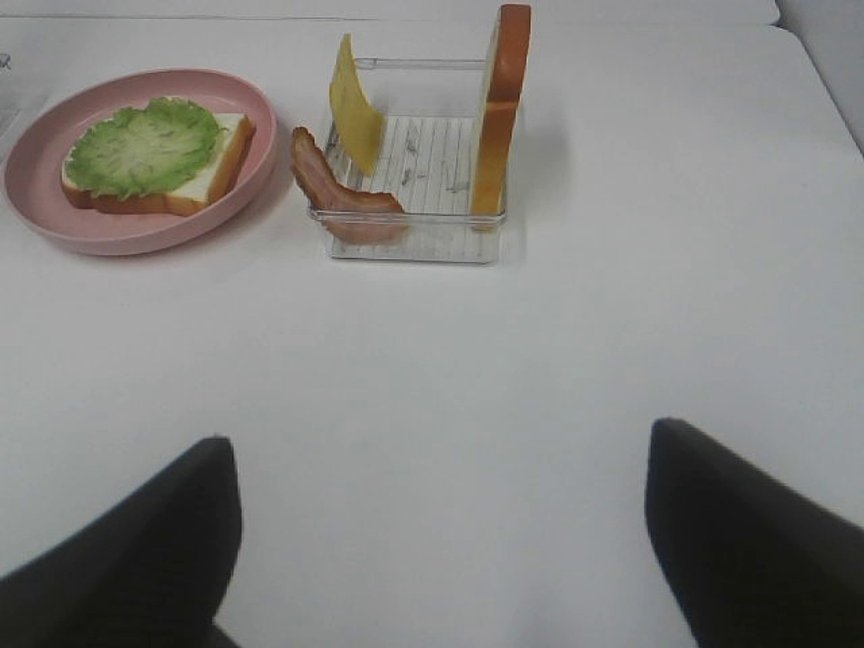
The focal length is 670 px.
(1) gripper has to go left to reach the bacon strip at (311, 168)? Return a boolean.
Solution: True
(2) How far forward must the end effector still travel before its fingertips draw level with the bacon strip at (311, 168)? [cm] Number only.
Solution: 34
